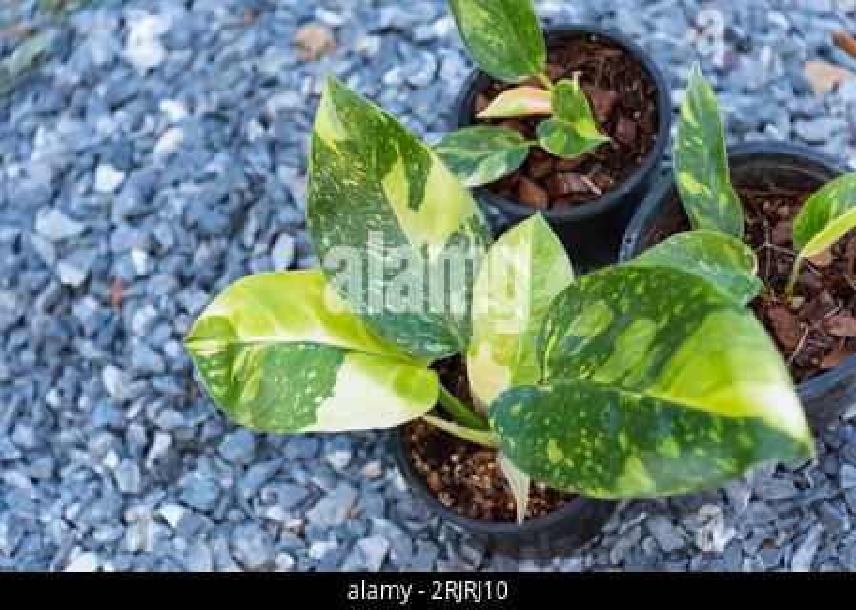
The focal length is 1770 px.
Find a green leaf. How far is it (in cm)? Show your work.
Position in the image: (651, 391)
Edges: (494, 403), (792, 384)
Apparent size = √((792 - 494)² + (403 - 384)²) = 299 px
True size ≈ 11.1 cm
Distance from the camera = focal length · true size / apparent size = 1770 · 11.1 / 299 = 65.7 cm
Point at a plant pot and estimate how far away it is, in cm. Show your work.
Position in the image: (601, 212)
Edges: (569, 25), (593, 267)
Apparent size = √((593 - 569)² + (267 - 25)²) = 243 px
True size ≈ 12.7 cm
Distance from the camera = focal length · true size / apparent size = 1770 · 12.7 / 243 = 92.5 cm
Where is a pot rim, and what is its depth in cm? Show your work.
Position in the image: (624, 185)
Edges: (496, 206), (656, 65)
Apparent size = √((656 - 496)² + (206 - 65)²) = 213 px
True size ≈ 10.9 cm
Distance from the camera = focal length · true size / apparent size = 1770 · 10.9 / 213 = 90.6 cm
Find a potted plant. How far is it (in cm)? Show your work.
Position in the image: (490, 349)
Edges: (256, 275), (811, 452)
Apparent size = √((811 - 256)² + (452 - 275)²) = 583 px
True size ≈ 25.5 cm
Distance from the camera = focal length · true size / apparent size = 1770 · 25.5 / 583 = 77.4 cm
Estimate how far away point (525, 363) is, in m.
0.775
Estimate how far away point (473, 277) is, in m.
0.791
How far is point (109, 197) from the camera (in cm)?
102.8
